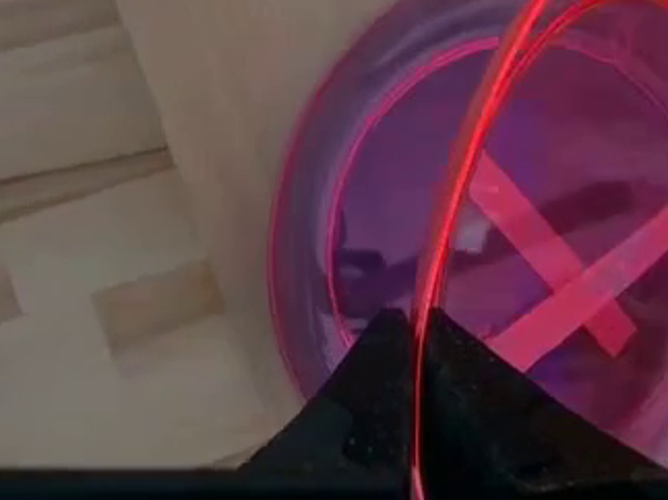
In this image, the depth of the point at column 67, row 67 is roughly 29.1 centimetres.
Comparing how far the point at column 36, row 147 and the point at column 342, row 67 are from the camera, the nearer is the point at column 342, row 67.
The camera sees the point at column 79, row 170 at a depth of 29.6 centimetres.
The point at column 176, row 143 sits 16.8 centimetres from the camera.
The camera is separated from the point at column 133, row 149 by 30.0 centimetres.
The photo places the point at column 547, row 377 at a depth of 16.6 centimetres.
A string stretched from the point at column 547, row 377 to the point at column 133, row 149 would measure 21.0 centimetres.
